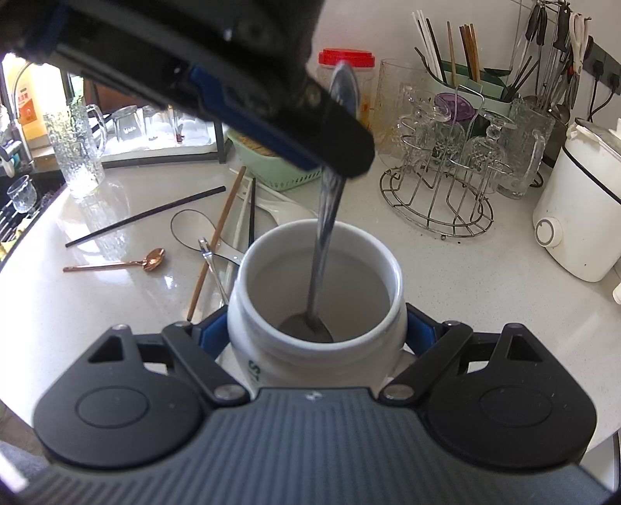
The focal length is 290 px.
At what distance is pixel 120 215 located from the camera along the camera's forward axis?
0.324 m

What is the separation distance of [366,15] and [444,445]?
1.819ft

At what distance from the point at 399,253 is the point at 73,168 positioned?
504 mm

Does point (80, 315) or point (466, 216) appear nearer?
point (80, 315)

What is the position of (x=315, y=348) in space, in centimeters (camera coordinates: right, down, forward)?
(0.0, 3.3, 8.2)

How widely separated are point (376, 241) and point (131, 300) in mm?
241

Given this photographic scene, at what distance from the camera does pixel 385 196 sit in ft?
1.216

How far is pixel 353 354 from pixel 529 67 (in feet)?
1.954

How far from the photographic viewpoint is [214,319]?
104mm

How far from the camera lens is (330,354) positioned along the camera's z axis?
83mm

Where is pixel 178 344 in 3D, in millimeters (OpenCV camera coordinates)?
(-39, 30, 73)

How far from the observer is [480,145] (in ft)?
1.080

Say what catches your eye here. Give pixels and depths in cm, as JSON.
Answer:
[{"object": "copper spoon", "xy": [128, 264], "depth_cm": 26.4}, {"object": "black chopstick", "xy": [144, 215], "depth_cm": 32.4}, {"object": "white ceramic jar", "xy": [352, 285], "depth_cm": 13.2}, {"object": "brown chopstick", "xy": [224, 215], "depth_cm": 31.1}]

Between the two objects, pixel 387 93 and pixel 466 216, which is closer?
pixel 466 216

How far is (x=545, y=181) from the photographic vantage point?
446mm

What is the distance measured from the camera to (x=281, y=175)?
1.098 feet

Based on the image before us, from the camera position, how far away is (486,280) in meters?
0.271

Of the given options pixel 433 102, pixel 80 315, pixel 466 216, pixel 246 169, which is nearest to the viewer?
pixel 80 315
